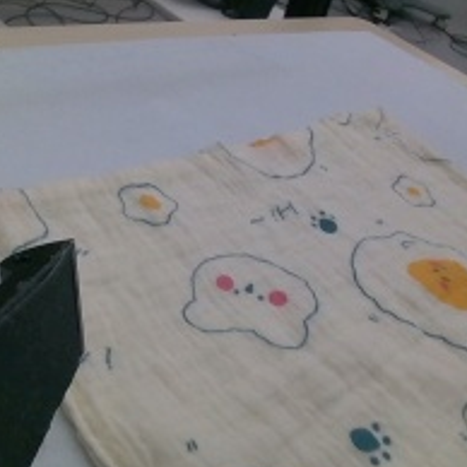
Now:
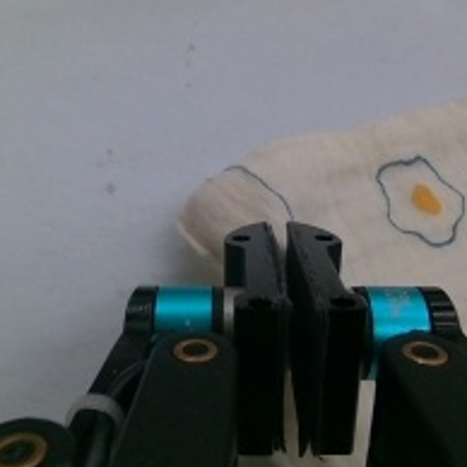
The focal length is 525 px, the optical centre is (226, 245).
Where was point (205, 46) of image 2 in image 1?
[5, 132]
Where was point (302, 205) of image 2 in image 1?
[60, 210]
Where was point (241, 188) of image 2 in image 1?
[17, 203]
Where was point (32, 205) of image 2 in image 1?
out of view
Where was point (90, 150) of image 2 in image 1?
out of view
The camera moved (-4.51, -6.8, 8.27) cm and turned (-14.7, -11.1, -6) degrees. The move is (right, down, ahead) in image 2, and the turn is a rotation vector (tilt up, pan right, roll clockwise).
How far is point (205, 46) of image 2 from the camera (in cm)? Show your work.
In image 1: (5, 132)
Lens distortion: small
Corrected for the turn = (5, 132) rotated by (14.7, 11.1, 6) degrees = (122, -28)
Disparity in x = 122 - 205 = -83 px
Pixels from centre = 122 - 226 = -104 px
Depth = (focal length * move right - pixels from centre * move ahead) / disparity = (525 * (-4.51) - (-104) * 8.27) / (-83) = (-2367.75 - (-860.08)) / (-83) = -1507.67 / (-83) = 18.2 cm
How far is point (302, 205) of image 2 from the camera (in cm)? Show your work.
In image 1: (60, 210)
Lens distortion: small
Corrected for the turn = (60, 210) rotated by (14.7, 11.1, 6) degrees = (173, 61)
Disparity in y = 61 - 205 = -144 px
Pixels from centre = 61 - 245 = -184 px
Depth = (focal length * move down - pixels from centre * move ahead) / disparity = (525 * (-6.8) - (-184) * 8.27) / (-144) = (-3570 - (-1521.68)) / (-144) = -2048.32 / (-144) = 14.2 cm
